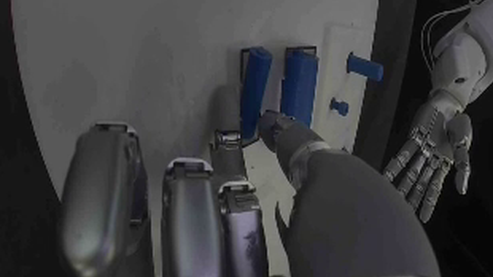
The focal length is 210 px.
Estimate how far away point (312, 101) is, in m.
0.16
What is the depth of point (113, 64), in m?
0.09
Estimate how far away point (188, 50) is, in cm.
11.2
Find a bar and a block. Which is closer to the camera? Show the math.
Bar: pixel (255, 72), depth ≈ 12.7 cm
Block: pixel (299, 83), depth ≈ 15.0 cm
Depths: 12.7 < 15.0
Answer: bar
